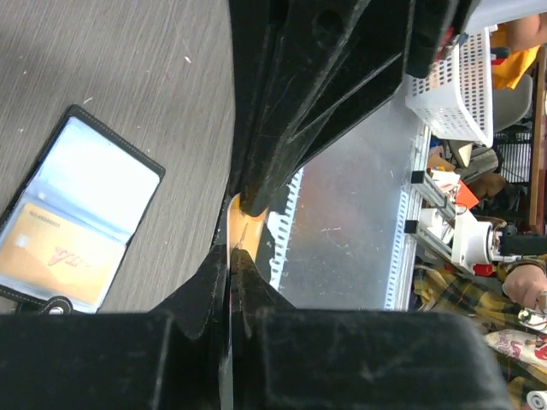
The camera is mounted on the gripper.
Euclidean distance to the tan-orange credit card at (58, 256) from fingertips: 20 cm
